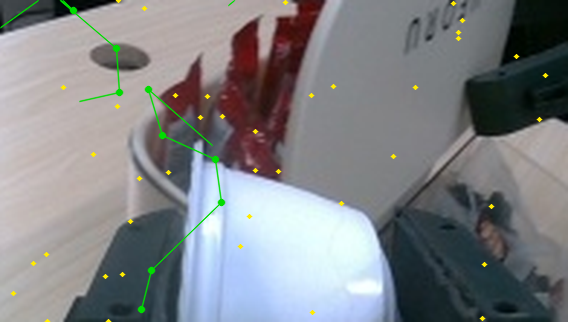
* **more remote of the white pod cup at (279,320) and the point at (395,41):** The point at (395,41).
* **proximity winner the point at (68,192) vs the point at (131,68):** The point at (68,192).
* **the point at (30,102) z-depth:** 18 inches.
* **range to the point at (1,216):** 14 inches.
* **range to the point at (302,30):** 10 inches.
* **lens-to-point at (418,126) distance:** 8 inches.
